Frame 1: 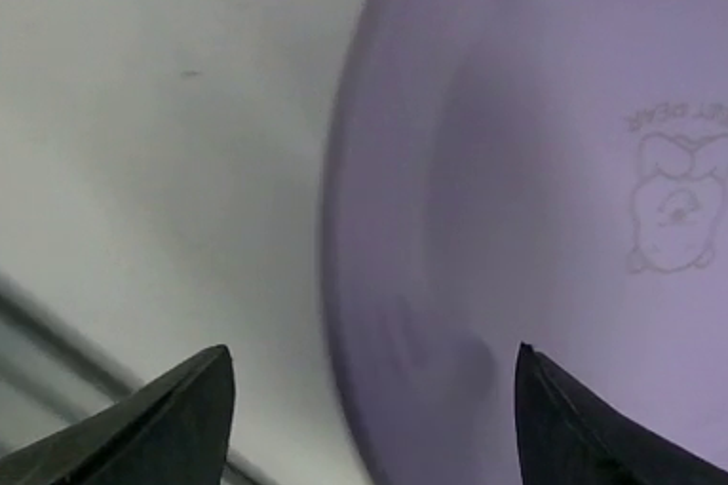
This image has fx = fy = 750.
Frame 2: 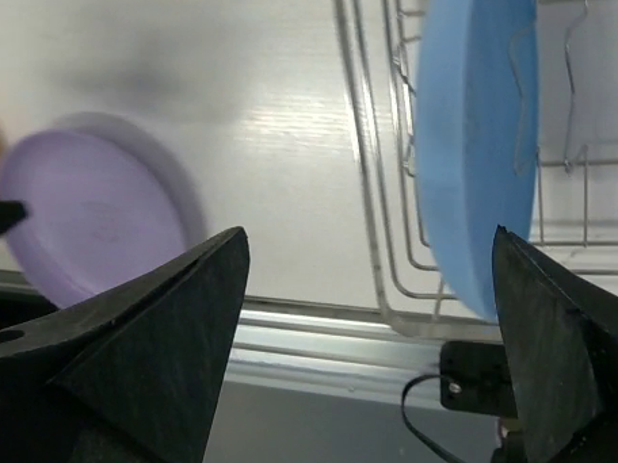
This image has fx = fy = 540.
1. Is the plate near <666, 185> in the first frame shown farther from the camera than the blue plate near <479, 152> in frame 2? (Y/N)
N.
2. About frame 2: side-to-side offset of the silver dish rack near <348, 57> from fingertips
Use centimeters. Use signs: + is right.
-2.4
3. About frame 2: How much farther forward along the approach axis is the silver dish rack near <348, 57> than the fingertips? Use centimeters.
23.8
